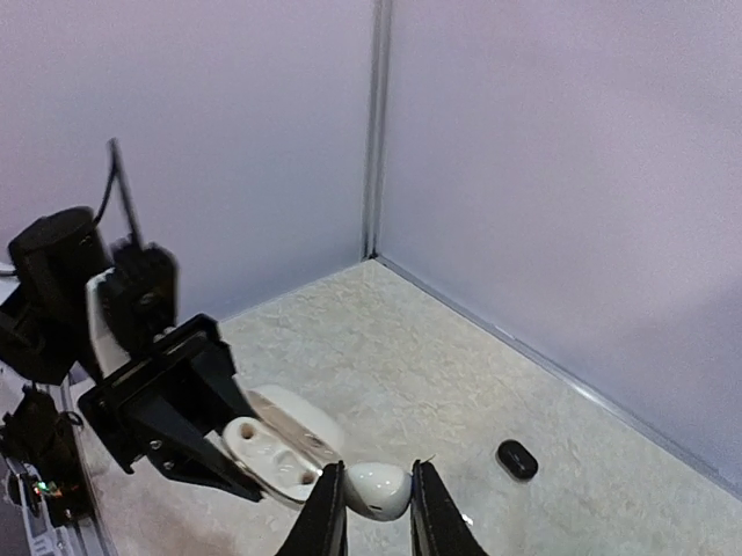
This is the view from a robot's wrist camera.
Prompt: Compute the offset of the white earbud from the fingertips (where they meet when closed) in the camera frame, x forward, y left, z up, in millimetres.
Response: (-11, 0, 4)

